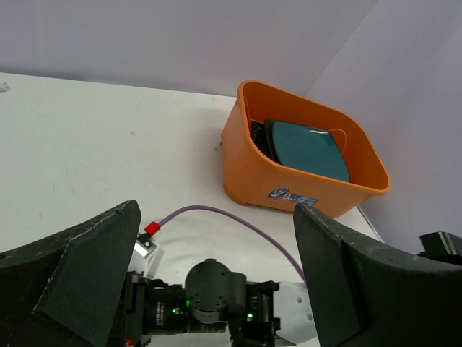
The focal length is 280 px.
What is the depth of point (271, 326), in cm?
33.4
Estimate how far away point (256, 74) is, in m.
0.883
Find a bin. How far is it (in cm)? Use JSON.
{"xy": [263, 173], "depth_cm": 54.2}
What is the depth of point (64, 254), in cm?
8.3
